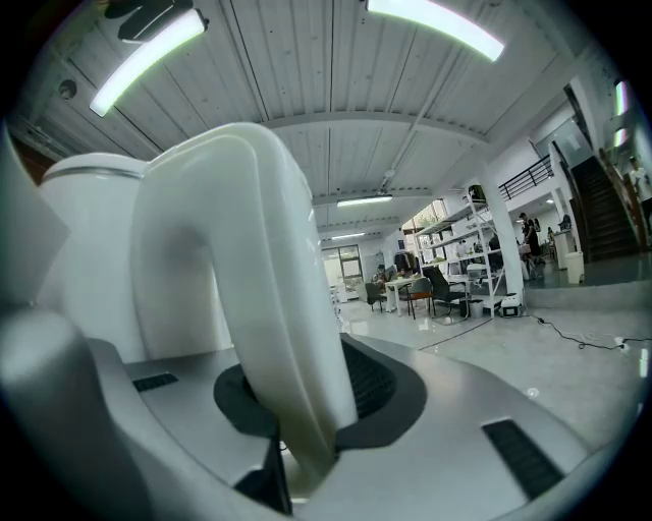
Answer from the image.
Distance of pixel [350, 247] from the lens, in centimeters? 533.6 cm.
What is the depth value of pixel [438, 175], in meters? 2.797 m.
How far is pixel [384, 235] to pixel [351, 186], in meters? 2.706 m.
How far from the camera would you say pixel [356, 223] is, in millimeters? 4740 mm.
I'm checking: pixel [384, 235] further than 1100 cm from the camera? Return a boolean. False
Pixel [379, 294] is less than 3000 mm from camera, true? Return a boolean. False
